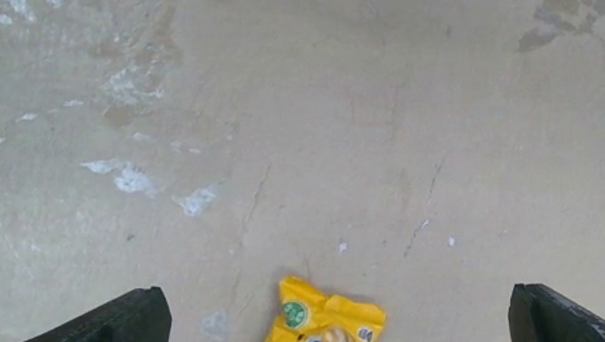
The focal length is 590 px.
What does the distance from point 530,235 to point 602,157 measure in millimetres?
82

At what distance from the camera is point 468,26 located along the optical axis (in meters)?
0.384

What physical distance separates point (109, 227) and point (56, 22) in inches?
4.45

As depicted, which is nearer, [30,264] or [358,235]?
[30,264]

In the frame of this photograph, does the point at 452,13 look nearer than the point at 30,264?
No

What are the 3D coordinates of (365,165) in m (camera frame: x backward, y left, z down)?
(-0.358, -0.039, -0.003)

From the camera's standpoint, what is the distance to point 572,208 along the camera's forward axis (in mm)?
383

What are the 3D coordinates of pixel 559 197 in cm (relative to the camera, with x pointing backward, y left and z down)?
(-38.2, -17.4, 1.7)

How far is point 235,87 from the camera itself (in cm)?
34.9

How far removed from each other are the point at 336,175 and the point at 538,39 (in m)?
0.174

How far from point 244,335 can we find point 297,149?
11.1 cm

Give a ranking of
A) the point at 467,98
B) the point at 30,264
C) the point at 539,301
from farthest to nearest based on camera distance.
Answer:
the point at 467,98, the point at 30,264, the point at 539,301

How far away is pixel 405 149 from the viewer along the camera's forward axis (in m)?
0.365

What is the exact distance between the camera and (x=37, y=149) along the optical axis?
1.066 ft

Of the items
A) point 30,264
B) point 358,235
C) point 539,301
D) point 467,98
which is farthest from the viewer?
point 467,98

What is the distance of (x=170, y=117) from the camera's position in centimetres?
34.0

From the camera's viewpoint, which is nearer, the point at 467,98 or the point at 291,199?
the point at 291,199

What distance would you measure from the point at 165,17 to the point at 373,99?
0.423ft

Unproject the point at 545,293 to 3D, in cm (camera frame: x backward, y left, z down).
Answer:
(-12.4, -5.4, 2.7)

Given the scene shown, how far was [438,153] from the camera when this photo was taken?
14.51 inches

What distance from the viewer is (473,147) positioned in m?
0.374

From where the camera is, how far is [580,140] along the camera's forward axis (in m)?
0.391

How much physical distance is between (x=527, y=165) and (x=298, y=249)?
16.4cm
